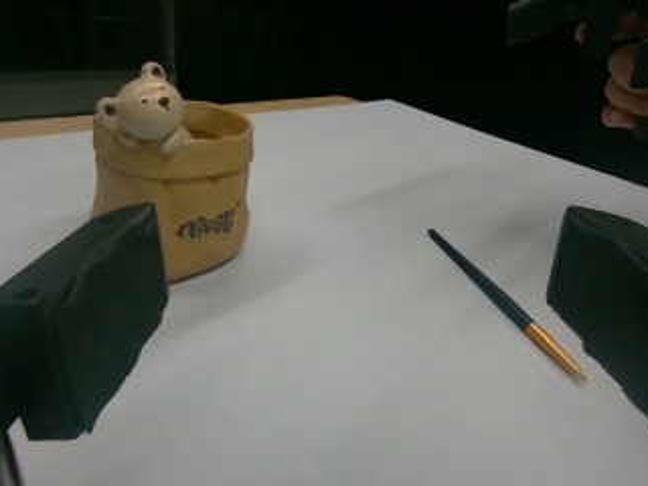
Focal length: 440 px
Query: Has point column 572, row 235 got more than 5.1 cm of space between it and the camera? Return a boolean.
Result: true
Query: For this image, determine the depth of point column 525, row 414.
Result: 20 cm
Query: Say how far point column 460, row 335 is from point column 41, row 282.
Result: 21 cm
